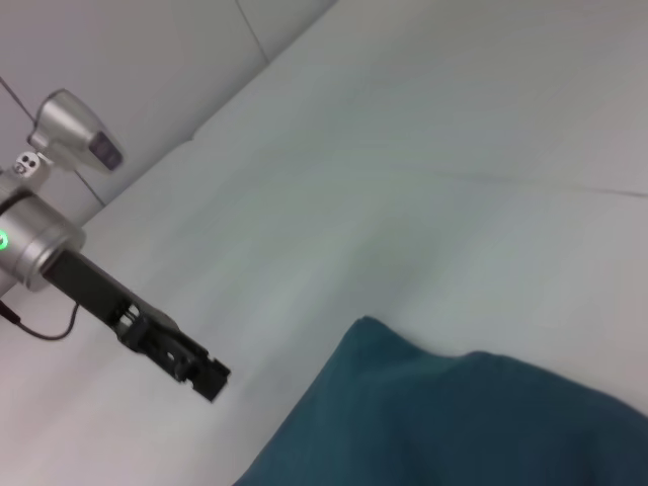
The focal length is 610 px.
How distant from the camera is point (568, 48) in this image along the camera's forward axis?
0.677m

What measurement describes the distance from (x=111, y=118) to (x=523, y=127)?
1.983 feet

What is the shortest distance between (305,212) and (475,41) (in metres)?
0.326

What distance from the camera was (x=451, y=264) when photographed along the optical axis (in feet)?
1.712

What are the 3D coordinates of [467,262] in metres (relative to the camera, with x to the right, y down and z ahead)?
(0.115, 0.016, 0.515)

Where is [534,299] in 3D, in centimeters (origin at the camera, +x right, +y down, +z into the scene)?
(15.2, 4.1, 45.9)

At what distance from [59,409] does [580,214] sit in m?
0.524

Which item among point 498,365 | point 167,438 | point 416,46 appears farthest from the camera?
point 416,46

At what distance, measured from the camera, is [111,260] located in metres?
0.796

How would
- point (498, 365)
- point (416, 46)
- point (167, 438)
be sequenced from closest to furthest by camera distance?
point (498, 365)
point (167, 438)
point (416, 46)

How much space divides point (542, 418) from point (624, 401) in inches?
1.93

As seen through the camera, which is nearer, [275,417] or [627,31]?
[275,417]

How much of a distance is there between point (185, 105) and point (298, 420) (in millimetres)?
686

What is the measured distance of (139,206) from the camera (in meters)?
0.882

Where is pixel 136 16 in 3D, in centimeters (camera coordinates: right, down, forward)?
(-28.5, -33.5, 91.1)

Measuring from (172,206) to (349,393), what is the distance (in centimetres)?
48.2

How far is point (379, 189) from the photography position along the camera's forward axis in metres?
0.651

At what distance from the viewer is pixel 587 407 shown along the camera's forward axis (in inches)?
14.78

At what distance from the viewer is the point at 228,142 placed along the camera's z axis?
0.913 meters

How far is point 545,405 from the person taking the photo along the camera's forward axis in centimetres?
38.7

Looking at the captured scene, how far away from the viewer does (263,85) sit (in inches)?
40.01

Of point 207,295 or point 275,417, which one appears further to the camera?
point 207,295
